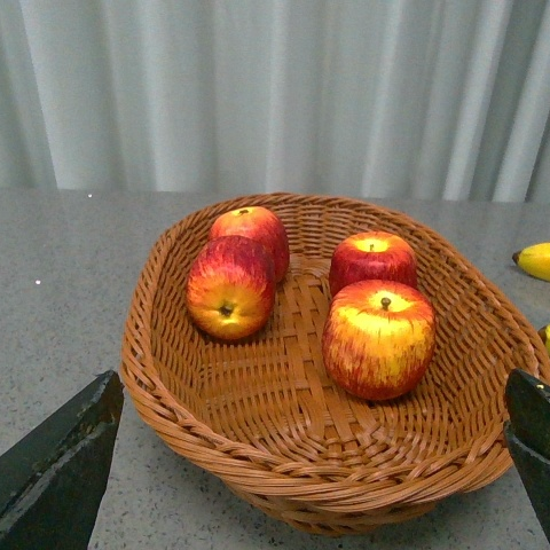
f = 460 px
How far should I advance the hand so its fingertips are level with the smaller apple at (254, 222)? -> Looks like 271 mm.
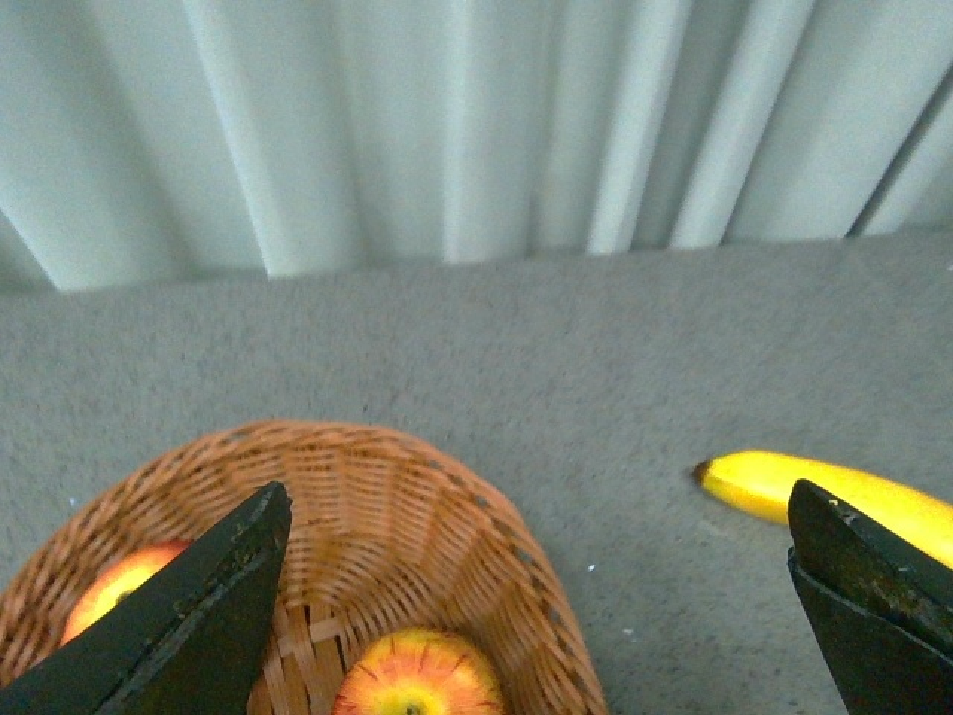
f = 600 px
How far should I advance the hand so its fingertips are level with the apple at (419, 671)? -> Looks like 53 mm.
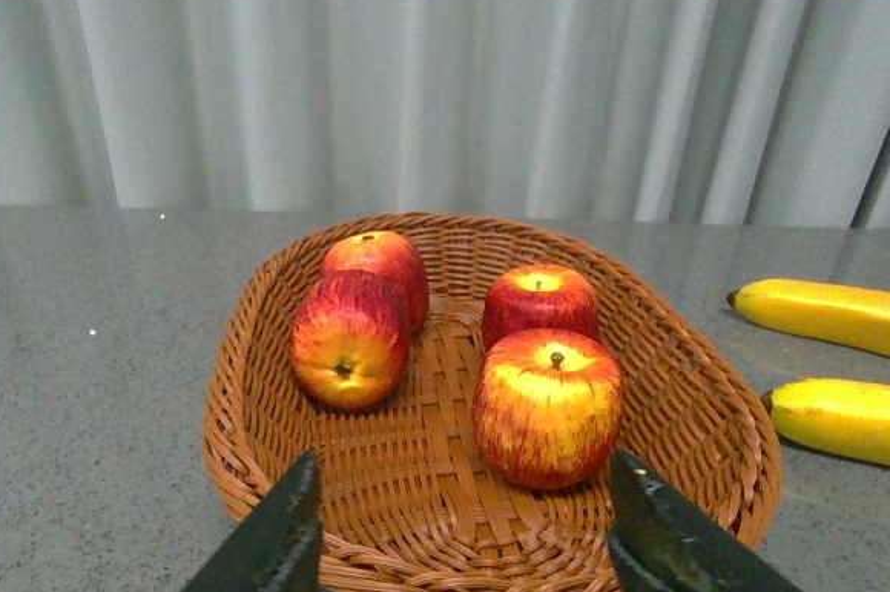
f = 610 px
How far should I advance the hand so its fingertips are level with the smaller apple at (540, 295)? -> Looks like 221 mm.
